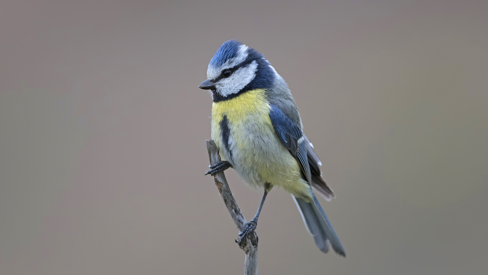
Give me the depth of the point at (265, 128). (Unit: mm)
171 millimeters
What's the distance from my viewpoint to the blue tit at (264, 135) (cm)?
17.1 centimeters
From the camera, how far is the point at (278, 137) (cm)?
17.5 centimeters
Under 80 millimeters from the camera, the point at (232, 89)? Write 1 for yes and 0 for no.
0
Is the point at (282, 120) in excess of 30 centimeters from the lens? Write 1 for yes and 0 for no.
0
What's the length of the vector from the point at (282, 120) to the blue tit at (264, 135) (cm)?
1.2 centimeters
